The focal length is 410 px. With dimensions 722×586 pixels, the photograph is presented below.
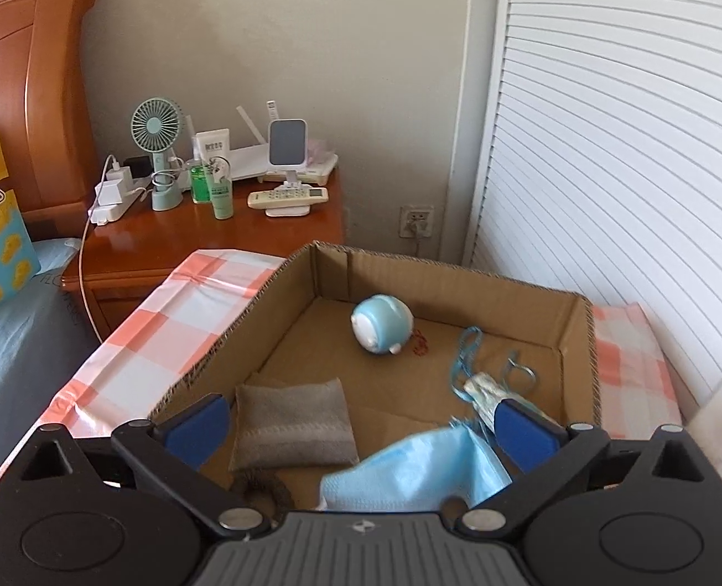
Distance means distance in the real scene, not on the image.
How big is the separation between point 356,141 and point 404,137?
109 mm

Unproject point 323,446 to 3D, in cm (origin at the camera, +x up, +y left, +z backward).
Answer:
(-9.7, 2.4, -24.9)

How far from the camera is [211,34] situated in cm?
69.0

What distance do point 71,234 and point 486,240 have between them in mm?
897

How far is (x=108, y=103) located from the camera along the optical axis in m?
0.730

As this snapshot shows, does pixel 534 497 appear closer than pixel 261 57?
Yes

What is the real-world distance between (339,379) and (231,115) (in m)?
0.716

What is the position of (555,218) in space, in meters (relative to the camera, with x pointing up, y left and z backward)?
(0.121, -0.309, -0.602)

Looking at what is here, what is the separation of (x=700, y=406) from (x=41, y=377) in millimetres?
859

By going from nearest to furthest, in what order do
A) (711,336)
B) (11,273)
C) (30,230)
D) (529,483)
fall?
(529,483)
(711,336)
(11,273)
(30,230)

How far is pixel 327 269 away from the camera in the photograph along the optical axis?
1.237 ft

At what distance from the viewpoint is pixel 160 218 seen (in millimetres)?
678

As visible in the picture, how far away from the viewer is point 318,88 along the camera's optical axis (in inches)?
31.28

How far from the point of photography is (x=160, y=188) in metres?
0.687

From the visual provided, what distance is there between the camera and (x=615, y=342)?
356mm

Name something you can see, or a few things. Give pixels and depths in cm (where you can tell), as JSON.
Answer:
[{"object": "grey mesh pouch", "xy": [292, 432]}, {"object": "blue cord", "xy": [467, 366]}, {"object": "round pale-blue toy", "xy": [380, 324], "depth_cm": 31.4}, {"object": "crumpled light-blue face mask", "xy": [416, 473], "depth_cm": 20.8}]

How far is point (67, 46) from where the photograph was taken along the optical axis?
51.6 cm

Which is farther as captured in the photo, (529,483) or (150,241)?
(150,241)
